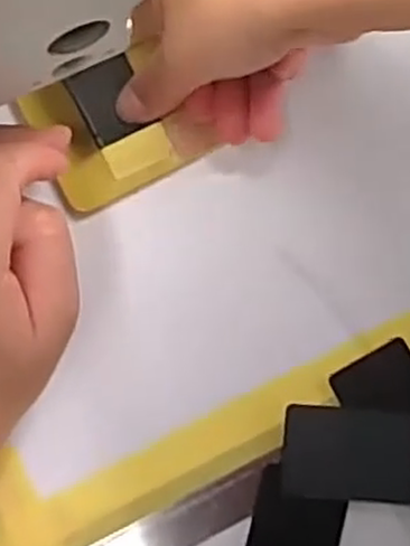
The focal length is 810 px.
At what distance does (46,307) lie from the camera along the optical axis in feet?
0.873

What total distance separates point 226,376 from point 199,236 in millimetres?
57

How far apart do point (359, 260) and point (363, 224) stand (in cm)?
1.5

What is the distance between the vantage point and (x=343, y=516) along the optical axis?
32.4 cm

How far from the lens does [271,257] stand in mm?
332

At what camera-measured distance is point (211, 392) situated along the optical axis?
1.081 feet

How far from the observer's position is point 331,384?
0.327 metres

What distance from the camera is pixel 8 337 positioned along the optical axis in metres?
0.252

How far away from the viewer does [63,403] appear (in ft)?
1.063

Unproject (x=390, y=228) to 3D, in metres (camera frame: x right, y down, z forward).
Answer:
(0.075, -0.018, 0.325)

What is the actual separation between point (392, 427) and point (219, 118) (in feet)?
0.463

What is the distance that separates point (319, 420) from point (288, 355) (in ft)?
0.092

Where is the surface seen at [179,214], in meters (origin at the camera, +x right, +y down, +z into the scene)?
(-0.010, -0.024, 0.329)

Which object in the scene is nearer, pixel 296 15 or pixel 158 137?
pixel 296 15

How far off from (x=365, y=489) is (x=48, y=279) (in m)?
0.152

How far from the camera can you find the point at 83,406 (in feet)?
1.066

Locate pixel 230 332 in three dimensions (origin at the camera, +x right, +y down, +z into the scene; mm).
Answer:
(10, 24, 331)

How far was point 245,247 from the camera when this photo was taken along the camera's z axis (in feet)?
1.088

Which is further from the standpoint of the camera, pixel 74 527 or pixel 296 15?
pixel 74 527

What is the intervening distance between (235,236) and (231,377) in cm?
5.7
